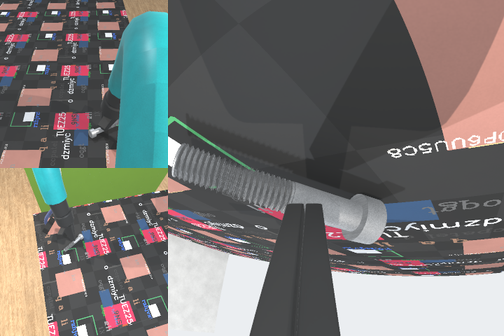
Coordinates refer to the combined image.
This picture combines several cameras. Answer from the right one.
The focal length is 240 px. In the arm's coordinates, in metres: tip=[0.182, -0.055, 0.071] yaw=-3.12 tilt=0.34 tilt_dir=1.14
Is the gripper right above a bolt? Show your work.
Bolt: at (279, 193)
Where the gripper would land: (307, 202)
Offset right in the picture ≈ -0.013 m
Offset up in the picture ≈ 0.004 m
Picture right, in the arm's axes = (cos(yaw), sin(yaw)) = (cos(-3.12), sin(-3.12)) = (-1.000, -0.022)
Picture up, in the arm's axes = (-sin(yaw), cos(yaw)) = (0.022, -1.000)
Move = offset right × picture right + offset up × picture up = -0.013 × (-1.000, -0.022) + 0.004 × (0.022, -1.000) = (0.013, -0.004) m
Goal = tip + move = (0.182, -0.055) + (0.013, -0.004) = (0.195, -0.059) m
Length of the move = √(0.013² + (-0.004)²) = 0.014 m
Lined up (within 0.02 m)? 0.014 < 0.02, so yes
